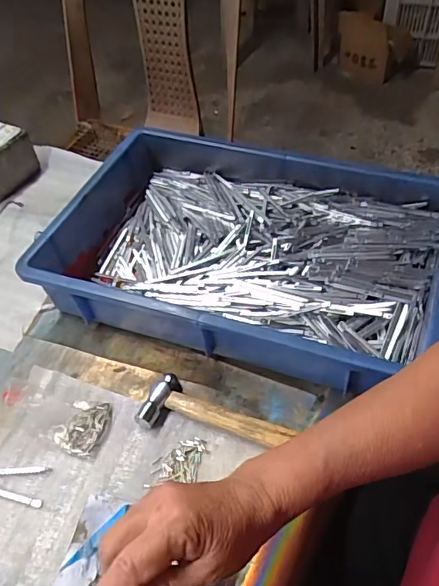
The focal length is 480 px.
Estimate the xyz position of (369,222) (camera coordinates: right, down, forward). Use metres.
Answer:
(0.172, -0.078, 0.562)

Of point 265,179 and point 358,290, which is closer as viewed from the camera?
point 358,290

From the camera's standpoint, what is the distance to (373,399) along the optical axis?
33.3cm

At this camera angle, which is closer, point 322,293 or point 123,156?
point 322,293

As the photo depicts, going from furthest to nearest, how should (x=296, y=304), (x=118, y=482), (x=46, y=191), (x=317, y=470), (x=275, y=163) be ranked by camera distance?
(x=46, y=191)
(x=275, y=163)
(x=296, y=304)
(x=118, y=482)
(x=317, y=470)

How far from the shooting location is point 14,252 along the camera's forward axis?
66.3cm

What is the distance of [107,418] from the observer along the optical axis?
471mm

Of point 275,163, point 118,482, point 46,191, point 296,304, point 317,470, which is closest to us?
point 317,470

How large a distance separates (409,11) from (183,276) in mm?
1465

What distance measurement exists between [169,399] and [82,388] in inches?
3.72

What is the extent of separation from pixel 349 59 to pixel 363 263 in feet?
4.906

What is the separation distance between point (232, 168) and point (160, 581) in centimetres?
52.3

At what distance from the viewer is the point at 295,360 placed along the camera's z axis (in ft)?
1.497

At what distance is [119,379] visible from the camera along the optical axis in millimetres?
509

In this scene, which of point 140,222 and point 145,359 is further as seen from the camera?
point 140,222

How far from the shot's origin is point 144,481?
1.403 ft

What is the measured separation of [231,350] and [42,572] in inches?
10.32

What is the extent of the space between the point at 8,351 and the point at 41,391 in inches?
3.91

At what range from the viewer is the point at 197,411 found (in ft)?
1.507

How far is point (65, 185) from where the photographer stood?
0.733 metres

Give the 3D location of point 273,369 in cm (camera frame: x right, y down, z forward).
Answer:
(5.6, 8.0, 49.1)

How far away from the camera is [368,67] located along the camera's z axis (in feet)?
5.715

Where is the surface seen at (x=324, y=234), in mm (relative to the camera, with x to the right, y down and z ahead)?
(121, -64, 564)
